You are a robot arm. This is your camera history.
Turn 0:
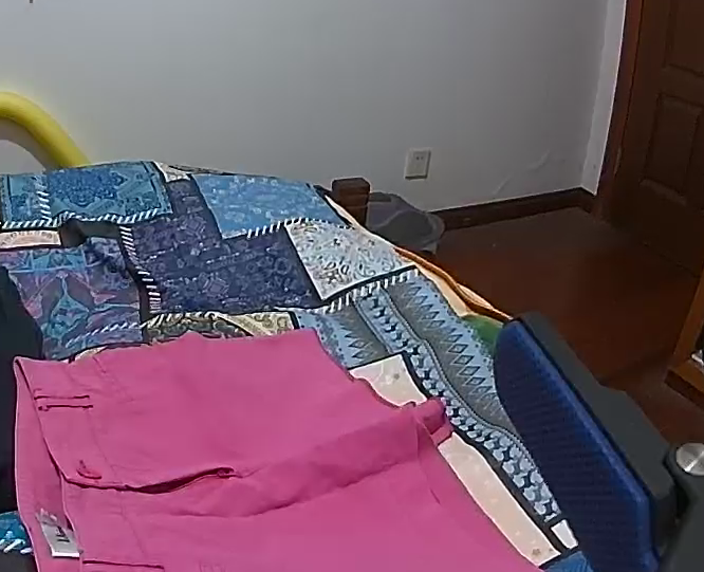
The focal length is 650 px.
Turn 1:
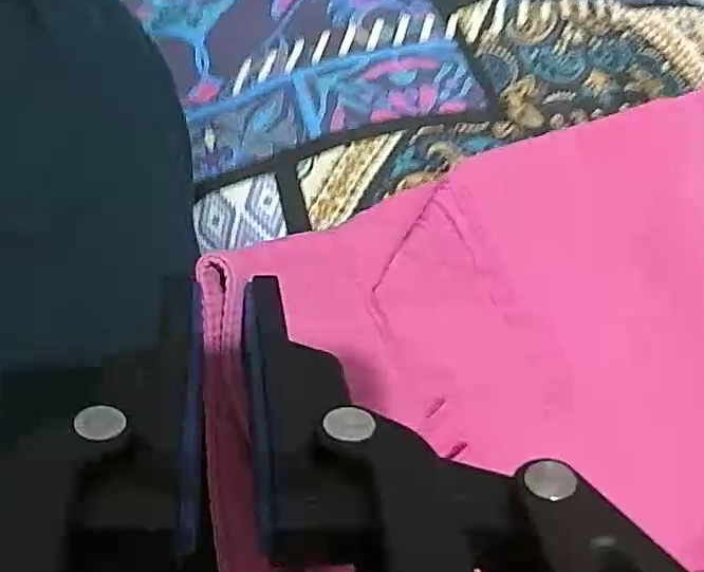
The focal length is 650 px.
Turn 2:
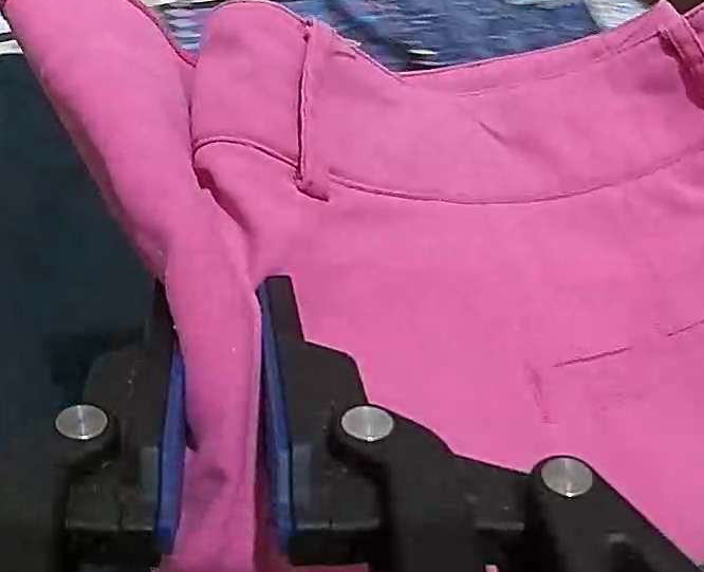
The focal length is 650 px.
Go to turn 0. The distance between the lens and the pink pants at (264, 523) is 0.45m.
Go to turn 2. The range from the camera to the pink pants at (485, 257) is 0.17m.
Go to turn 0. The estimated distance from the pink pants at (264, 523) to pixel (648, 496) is 0.41m.
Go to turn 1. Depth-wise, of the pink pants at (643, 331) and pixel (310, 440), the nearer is pixel (310, 440).
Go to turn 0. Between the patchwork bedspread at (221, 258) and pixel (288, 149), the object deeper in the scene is pixel (288, 149).
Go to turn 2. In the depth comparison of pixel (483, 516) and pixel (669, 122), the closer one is pixel (483, 516).
